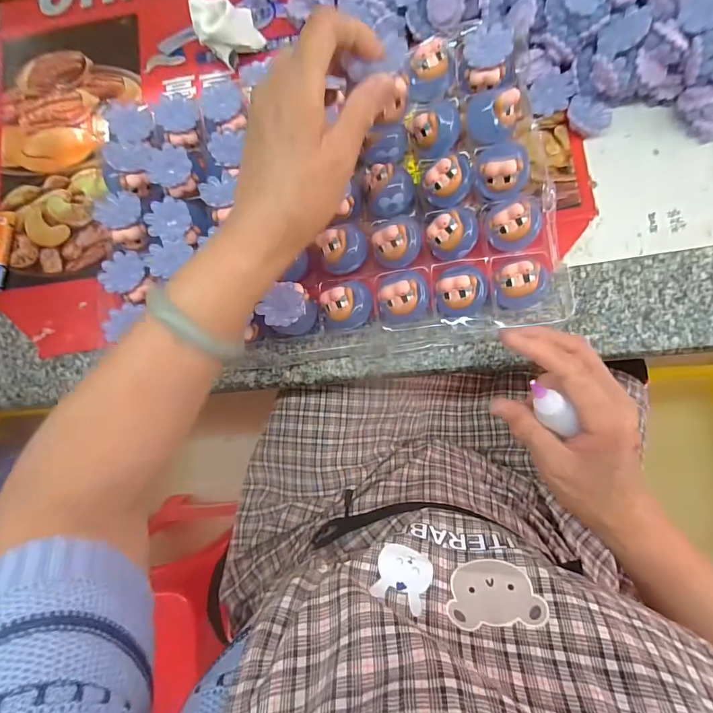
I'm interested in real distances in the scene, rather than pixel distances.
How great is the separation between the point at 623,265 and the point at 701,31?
179mm

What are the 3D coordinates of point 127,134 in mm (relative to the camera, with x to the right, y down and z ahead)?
(-203, -197, 356)

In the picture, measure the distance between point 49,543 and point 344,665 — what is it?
0.537ft

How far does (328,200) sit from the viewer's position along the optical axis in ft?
0.76

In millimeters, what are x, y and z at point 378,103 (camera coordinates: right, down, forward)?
(13, -147, 233)

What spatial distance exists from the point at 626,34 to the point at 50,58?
56.3 cm

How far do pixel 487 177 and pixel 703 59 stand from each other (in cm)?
18.3

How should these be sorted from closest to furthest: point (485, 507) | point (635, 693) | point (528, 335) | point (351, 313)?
point (635, 693), point (528, 335), point (351, 313), point (485, 507)

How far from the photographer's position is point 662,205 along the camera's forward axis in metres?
0.34

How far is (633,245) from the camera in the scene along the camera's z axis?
1.113 ft

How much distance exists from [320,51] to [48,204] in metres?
0.36

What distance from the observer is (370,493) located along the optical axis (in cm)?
40.1

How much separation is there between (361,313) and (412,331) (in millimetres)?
53

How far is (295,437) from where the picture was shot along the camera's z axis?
1.383 feet

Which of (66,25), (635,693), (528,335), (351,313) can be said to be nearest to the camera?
(635,693)

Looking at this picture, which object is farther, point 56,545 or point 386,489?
point 386,489

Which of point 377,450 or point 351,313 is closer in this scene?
point 351,313

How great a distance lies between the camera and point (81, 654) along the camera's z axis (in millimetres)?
176

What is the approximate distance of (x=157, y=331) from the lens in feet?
0.75

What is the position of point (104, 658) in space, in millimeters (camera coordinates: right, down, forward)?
(-115, 138, 183)

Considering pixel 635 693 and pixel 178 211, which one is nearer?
pixel 635 693

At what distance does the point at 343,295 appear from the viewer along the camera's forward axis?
313 millimetres

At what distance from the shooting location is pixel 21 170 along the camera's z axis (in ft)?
1.38
